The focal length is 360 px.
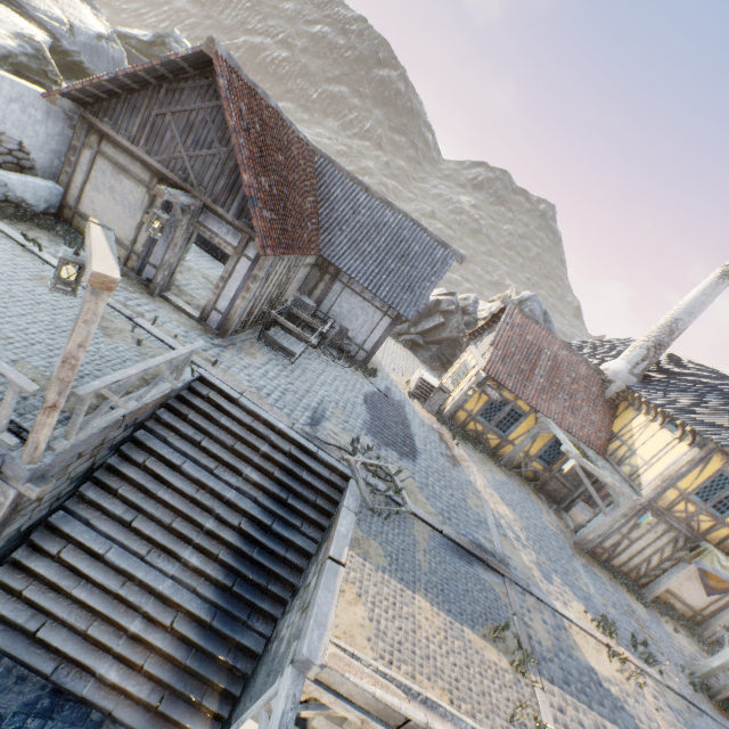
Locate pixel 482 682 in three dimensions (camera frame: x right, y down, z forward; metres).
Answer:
(2.06, 5.57, 6.38)

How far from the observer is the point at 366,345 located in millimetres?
15523

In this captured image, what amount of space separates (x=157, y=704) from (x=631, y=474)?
15.8 metres

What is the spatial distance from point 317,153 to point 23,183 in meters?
9.78

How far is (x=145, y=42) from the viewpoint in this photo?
23.5 metres

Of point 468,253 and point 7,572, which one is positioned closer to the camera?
point 7,572

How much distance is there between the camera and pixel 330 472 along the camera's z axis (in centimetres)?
882

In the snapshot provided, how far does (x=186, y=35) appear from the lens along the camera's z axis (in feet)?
231

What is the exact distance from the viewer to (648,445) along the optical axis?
46.1 feet

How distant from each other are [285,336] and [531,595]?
10.6 meters

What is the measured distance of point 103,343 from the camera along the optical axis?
747 centimetres

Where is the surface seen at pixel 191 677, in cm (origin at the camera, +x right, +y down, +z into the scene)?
(-298, 540, 630)

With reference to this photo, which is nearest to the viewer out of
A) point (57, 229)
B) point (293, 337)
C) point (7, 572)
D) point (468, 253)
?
point (7, 572)

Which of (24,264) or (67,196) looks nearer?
(24,264)

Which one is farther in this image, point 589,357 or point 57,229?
point 589,357

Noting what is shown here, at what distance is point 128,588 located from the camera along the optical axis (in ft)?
21.2

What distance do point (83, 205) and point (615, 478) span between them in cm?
1901

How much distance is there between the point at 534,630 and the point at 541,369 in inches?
404

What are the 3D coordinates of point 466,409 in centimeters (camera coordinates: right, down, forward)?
(449, 198, 1606)

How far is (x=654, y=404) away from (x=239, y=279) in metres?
15.9

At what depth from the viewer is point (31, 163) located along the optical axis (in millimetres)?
9242

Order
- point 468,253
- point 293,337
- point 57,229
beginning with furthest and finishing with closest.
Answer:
point 468,253
point 293,337
point 57,229

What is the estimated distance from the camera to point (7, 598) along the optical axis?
5.87 metres
